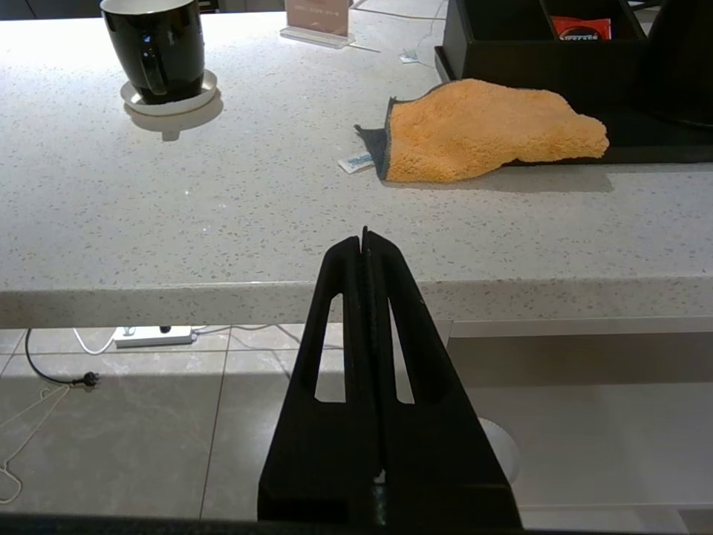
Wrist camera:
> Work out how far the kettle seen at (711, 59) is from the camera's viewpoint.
Its depth is about 43.2 cm.
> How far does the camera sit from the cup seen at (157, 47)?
43.6 cm, roughly.
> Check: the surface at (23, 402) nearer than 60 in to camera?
Yes
